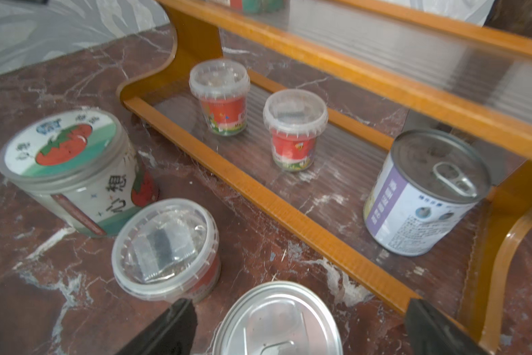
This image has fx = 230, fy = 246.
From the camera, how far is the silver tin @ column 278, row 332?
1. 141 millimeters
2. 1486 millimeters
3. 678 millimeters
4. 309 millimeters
1

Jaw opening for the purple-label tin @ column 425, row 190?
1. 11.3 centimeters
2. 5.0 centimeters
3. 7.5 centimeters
3

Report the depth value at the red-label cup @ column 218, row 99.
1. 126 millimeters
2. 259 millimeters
2

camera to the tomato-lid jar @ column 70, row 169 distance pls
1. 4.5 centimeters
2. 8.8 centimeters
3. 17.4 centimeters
3

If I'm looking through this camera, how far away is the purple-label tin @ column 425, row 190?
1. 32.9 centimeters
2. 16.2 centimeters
2

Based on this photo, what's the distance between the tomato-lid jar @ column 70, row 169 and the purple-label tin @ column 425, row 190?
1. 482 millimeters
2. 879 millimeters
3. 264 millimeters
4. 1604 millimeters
3

